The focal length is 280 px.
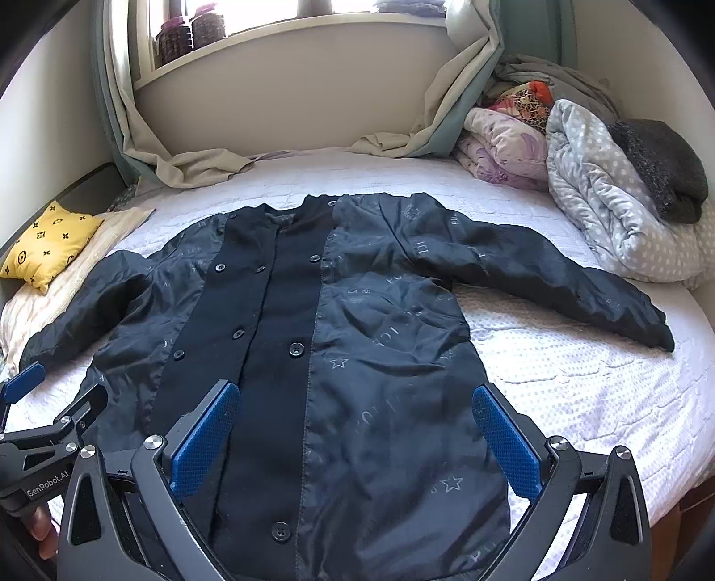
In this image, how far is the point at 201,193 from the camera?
705 mm

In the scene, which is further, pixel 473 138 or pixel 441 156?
pixel 441 156

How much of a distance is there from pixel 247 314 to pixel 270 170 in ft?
2.11

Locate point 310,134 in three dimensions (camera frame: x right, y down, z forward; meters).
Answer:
(-0.158, -0.634, 0.870)

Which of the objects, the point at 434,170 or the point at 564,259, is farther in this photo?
the point at 434,170

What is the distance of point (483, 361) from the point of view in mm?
247

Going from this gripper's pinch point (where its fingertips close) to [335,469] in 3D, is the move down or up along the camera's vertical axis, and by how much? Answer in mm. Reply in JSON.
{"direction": "down", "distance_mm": 77}

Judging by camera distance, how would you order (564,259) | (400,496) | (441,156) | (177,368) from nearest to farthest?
(400,496), (177,368), (564,259), (441,156)

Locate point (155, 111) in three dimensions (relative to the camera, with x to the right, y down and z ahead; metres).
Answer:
(-0.809, -0.793, 0.686)

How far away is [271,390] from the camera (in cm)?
22.8

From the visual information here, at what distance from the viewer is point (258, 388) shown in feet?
0.76

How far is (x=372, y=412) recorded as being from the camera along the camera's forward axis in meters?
0.20

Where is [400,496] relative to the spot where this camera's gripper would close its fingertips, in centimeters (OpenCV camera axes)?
(2.9, 8.6, 1.6)

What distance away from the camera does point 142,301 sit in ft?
1.06

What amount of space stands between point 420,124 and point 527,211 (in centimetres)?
58.0

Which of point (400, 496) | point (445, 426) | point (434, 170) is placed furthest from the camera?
point (434, 170)

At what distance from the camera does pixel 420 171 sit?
66.3cm

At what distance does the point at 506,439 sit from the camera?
80 millimetres

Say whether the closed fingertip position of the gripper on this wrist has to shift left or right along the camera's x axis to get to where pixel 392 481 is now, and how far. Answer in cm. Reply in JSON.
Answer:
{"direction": "right", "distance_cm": 2.5}

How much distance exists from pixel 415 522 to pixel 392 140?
0.97 metres

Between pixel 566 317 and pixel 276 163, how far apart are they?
0.90 m

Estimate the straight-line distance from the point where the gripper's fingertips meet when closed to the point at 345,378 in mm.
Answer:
96

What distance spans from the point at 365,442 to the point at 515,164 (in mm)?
654

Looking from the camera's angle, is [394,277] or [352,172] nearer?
[394,277]

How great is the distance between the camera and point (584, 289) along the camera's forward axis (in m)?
0.25

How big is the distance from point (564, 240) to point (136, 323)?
0.73 metres

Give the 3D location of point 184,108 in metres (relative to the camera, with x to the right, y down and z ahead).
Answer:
(-0.661, -0.773, 0.713)
